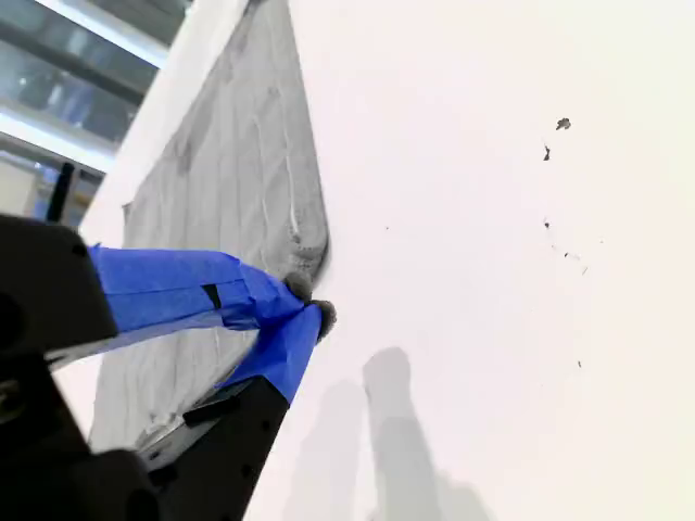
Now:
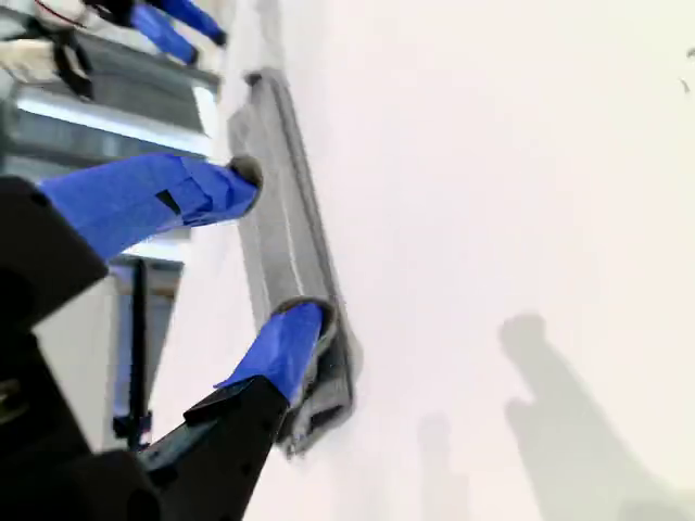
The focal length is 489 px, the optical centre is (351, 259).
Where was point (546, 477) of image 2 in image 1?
[322, 494]
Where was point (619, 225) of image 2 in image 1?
[454, 264]
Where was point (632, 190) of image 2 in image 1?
[474, 233]
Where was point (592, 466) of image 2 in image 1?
[361, 495]
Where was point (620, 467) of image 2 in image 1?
[382, 503]
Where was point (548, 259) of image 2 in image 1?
[389, 280]
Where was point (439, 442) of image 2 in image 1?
hidden
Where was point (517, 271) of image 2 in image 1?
[362, 283]
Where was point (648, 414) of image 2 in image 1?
[419, 458]
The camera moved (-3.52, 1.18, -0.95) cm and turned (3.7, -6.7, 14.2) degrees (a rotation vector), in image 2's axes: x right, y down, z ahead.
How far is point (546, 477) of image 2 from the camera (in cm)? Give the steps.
Same point in image 1: (322, 494)
Lens distortion: small
Corrected for the turn = (322, 494) rotated by (-3.7, 6.7, -14.2) degrees = (444, 528)
Disparity in x = 444 - 546 = -102 px
Pixels from centre = 444 - 351 = 93 px
Depth = (focal length × move right - pixels from centre × move ahead) / disparity = (489 × (-3.52) - 93 × (-0.95)) / (-102) = (-1721.28 - (-88.35)) / (-102) = -1632.93 / (-102) = 16.0 cm
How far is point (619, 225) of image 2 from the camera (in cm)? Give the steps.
Same point in image 1: (454, 264)
Lens distortion: small
Corrected for the turn = (454, 264) rotated by (-3.7, 6.7, -14.2) degrees = (517, 262)
Disparity in x = 517 - 619 = -102 px
Pixels from centre = 517 - 351 = 166 px
Depth = (focal length × move right - pixels from centre × move ahead) / disparity = (489 × (-3.52) - 166 × (-0.95)) / (-102) = (-1721.28 - (-157.7)) / (-102) = -1563.58 / (-102) = 15.3 cm
